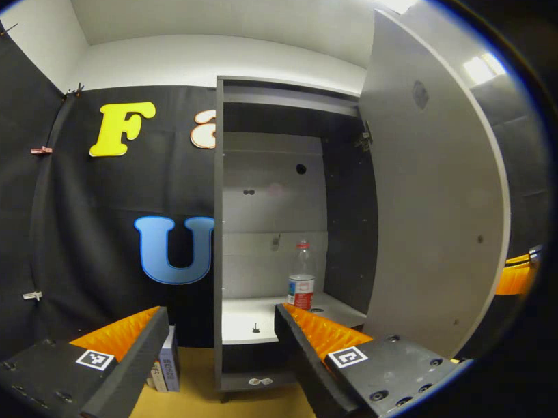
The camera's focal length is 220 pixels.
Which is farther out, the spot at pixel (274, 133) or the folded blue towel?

No folded blue towel visible.

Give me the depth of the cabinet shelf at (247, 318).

46.9 cm.

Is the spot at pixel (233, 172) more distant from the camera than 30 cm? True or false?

True.

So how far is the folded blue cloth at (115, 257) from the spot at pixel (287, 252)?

No folded blue cloth visible.

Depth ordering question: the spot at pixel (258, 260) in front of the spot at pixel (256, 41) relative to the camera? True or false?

True.

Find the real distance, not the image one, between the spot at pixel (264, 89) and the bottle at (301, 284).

52.6 cm.

